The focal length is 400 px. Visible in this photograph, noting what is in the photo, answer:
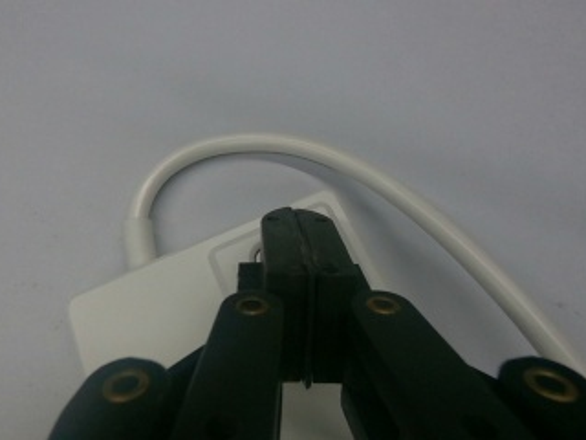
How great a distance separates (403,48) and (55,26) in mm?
152

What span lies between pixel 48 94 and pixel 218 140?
7.8 centimetres

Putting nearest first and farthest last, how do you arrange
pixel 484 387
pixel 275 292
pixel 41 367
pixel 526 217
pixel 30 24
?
1. pixel 484 387
2. pixel 275 292
3. pixel 41 367
4. pixel 526 217
5. pixel 30 24

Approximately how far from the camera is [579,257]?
0.469 feet

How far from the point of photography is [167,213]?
0.459 feet

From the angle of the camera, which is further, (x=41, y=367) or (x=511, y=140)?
(x=511, y=140)

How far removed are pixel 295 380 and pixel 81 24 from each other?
17.6 centimetres

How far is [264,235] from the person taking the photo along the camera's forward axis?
0.089 meters

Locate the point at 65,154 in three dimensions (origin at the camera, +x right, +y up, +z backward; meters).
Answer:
(-0.089, 0.025, -0.147)

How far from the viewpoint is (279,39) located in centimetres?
16.9

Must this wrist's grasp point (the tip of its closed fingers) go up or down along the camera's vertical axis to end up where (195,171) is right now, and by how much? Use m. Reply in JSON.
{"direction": "up", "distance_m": 0.024}

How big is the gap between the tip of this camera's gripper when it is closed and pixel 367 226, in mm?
40

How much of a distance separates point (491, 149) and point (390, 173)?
0.040m

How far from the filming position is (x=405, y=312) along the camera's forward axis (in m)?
0.072

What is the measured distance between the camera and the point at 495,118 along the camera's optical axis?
0.160 meters

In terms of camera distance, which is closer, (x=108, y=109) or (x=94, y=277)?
(x=94, y=277)

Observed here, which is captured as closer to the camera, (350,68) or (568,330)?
(568,330)

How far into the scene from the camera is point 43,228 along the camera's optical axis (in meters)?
0.137

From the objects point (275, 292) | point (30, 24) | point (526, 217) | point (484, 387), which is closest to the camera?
point (484, 387)

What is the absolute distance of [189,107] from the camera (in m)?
0.156

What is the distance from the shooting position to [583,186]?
0.152 meters

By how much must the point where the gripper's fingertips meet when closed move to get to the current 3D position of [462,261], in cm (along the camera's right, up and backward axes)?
(4.8, -0.5, -0.3)

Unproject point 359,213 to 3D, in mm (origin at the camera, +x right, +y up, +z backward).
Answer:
(23, 2, -144)

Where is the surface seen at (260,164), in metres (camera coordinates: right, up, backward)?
(-0.012, 0.021, -0.148)

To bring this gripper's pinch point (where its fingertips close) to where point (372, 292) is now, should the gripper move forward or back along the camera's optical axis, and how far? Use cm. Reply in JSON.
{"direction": "back", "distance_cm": 3.6}

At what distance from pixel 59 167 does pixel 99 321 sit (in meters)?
0.073
